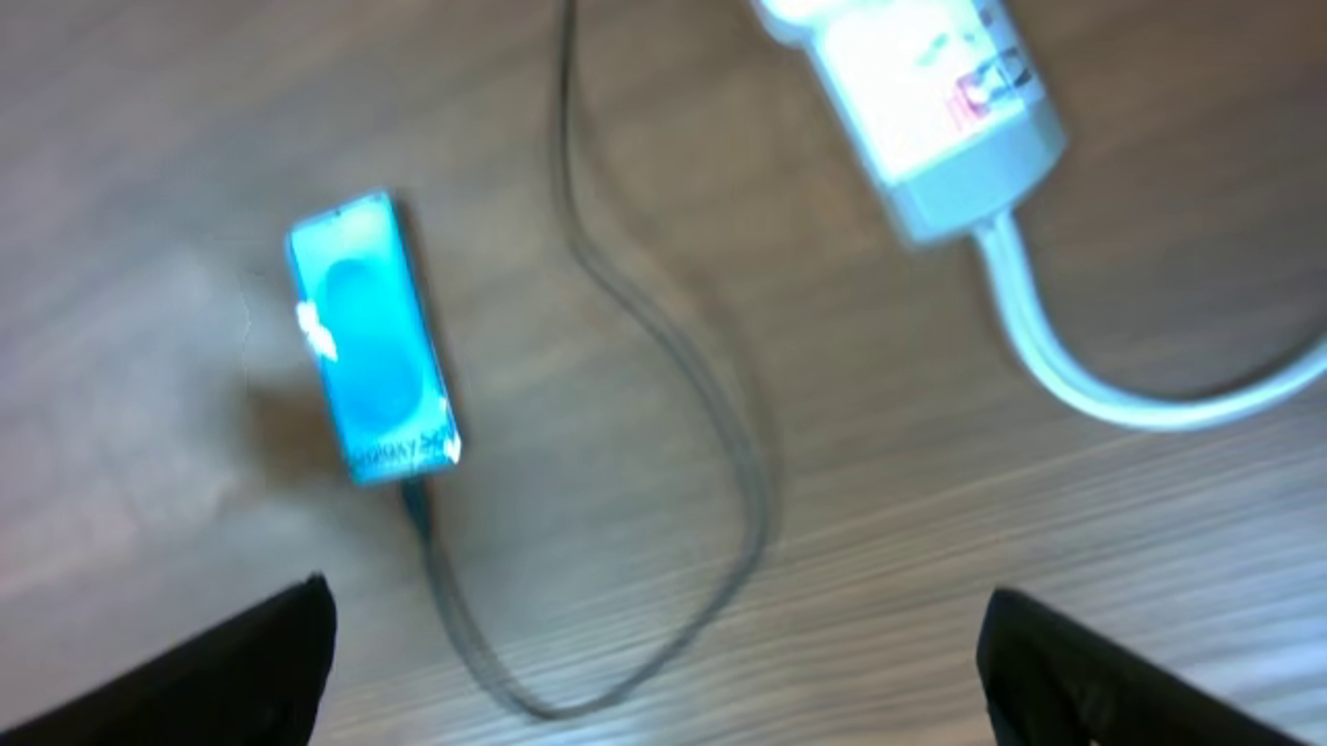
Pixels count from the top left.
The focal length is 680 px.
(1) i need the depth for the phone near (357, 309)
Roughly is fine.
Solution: Somewhere near 36 centimetres.
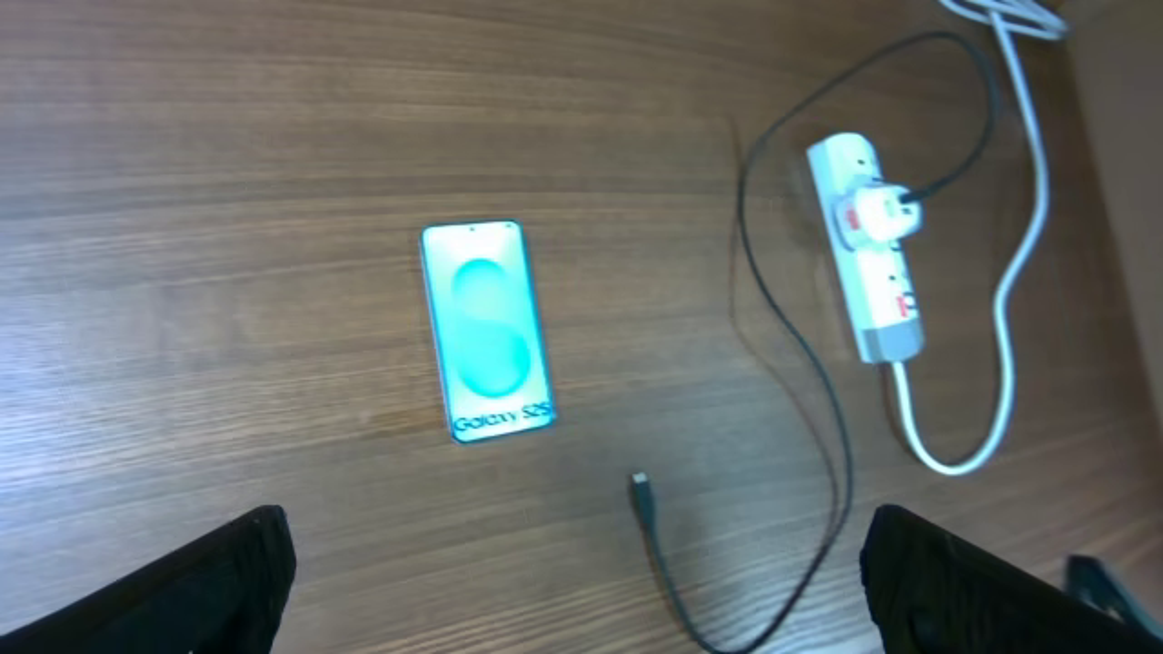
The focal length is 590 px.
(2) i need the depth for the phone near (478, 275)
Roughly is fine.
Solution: Somewhere near 40 centimetres.
